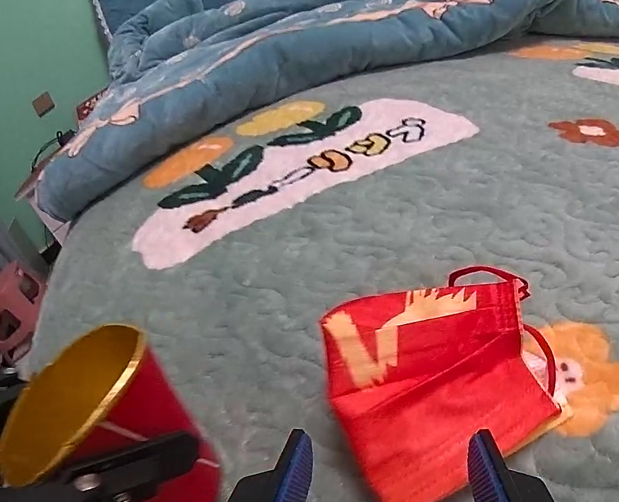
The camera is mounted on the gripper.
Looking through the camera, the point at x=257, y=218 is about 0.334 meters away.
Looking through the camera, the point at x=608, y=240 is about 0.206 meters away.
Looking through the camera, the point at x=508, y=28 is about 0.576 meters away.
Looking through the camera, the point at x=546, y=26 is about 0.613 meters away.
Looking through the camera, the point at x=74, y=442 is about 0.105 meters away.
